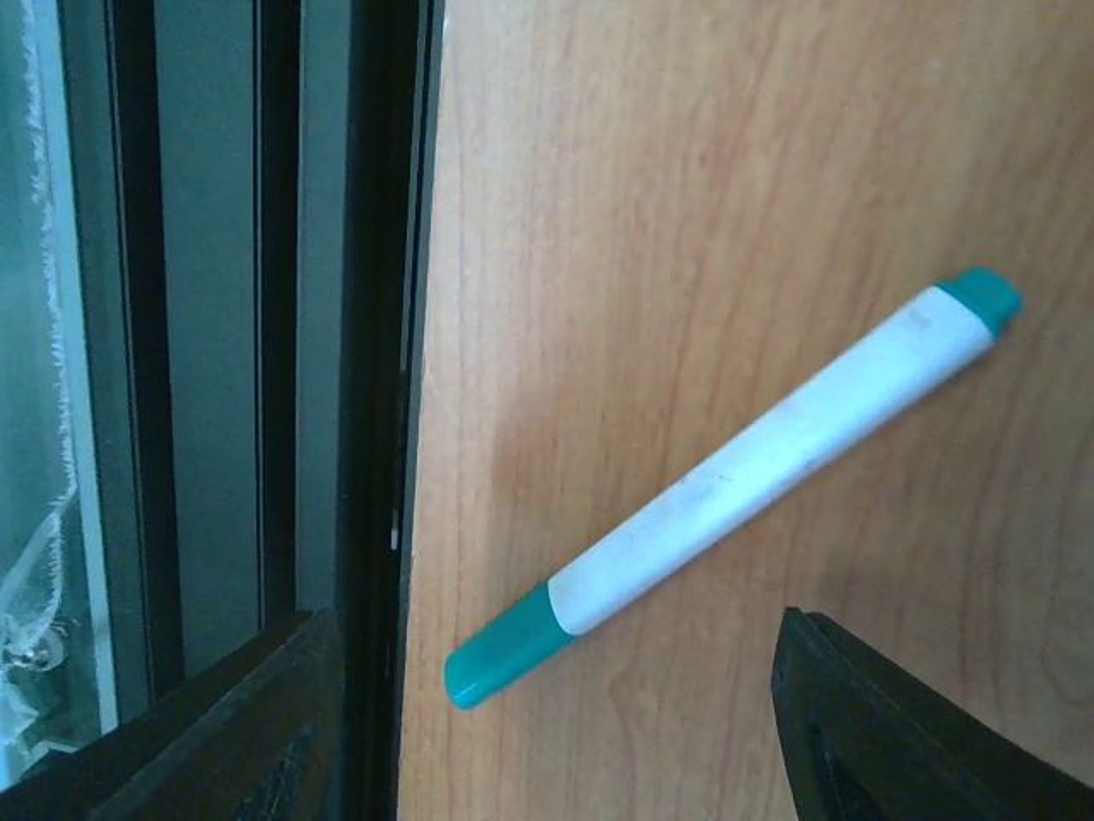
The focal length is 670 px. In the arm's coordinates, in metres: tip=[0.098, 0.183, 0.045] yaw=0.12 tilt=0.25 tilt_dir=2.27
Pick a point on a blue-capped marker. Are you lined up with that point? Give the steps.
Blue-capped marker: at (954, 320)
Going straight down, the gripper lands at: (582, 540)
Offset right in the image: about 0.059 m
Offset up in the image: about 0.044 m
Image right, in the arm's axes = (cos(yaw), sin(yaw)) = (cos(0.12), sin(0.12)) = (0.993, 0.120)
Image up, in the arm's axes = (-sin(yaw), cos(yaw)) = (-0.120, 0.993)
Move = offset right * image right + offset up * image up = 0.059 * (0.993, 0.120) + 0.044 * (-0.120, 0.993) = (0.053, 0.051) m
Goal = tip + move = (0.098, 0.183) + (0.053, 0.051) = (0.151, 0.234) m
Length of the move = sqrt(0.053^2 + 0.051^2) = 0.074 m
Lined up (within 0.02 m)? 0.074 >= 0.02, so no
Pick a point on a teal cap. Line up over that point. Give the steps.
Teal cap: at (525, 633)
Going straight down, the gripper lands at: (582, 540)
Offset right in the image: about -0.010 m
Offset up in the image: about -0.019 m
Image right, in the arm's axes = (cos(yaw), sin(yaw)) = (cos(0.12), sin(0.12)) = (0.993, 0.120)
Image up, in the arm's axes = (-sin(yaw), cos(yaw)) = (-0.120, 0.993)
Move = offset right * image right + offset up * image up = -0.010 * (0.993, 0.120) + (-0.019) * (-0.120, 0.993) = (-0.008, -0.020) m
Goal = tip + move = (0.098, 0.183) + (-0.008, -0.020) = (0.090, 0.163) m
Length of the move = sqrt((-0.008)^2 + (-0.020)^2) = 0.022 m
Already lined up (within 0.02 m)? 0.022 >= 0.02, so no
